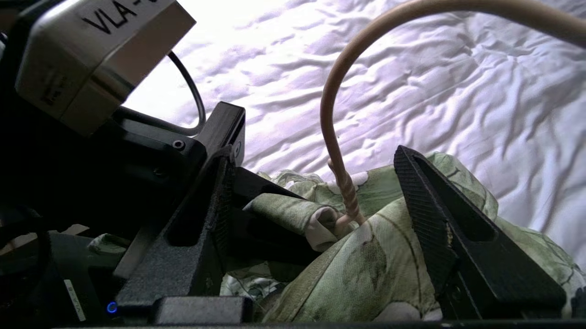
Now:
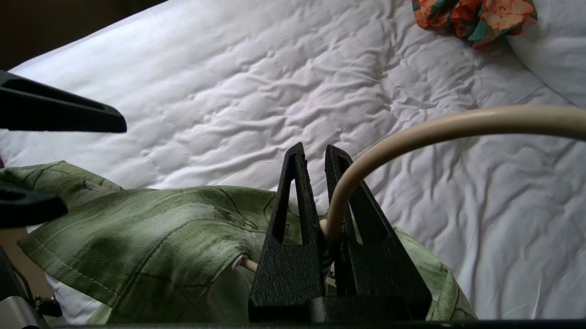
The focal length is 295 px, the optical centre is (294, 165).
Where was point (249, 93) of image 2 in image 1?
[315, 25]
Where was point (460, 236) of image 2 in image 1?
[530, 201]
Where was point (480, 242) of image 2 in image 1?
[552, 211]
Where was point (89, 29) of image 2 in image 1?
out of view
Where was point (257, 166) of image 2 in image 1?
[315, 102]
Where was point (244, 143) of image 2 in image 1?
[305, 78]
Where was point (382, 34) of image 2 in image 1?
out of view
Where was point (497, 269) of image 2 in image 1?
[568, 242]
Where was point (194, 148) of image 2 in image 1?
[255, 79]
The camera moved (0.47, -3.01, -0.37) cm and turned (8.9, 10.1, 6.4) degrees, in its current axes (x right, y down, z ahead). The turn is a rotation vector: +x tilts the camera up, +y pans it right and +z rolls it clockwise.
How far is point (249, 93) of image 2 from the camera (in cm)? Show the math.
In image 1: (315, 25)
Lens distortion: small
Corrected for the turn = (315, 25) rotated by (-8.9, -10.1, -6.4) degrees = (251, 78)
Disparity in y = 78 - 93 = -15 px
Pixels from centre = 78 - 165 = -87 px
Depth = (focal length × move down - pixels from centre × move ahead) / disparity = (295 × (-3.01) - (-87) × (-0.37)) / (-15) = (-887.95 - 32.19) / (-15) = -920.14 / (-15) = 61.3 cm
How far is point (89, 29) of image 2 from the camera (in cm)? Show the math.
In image 1: out of view, so can't triangulate
Estimated depth ≈ 132.5 cm
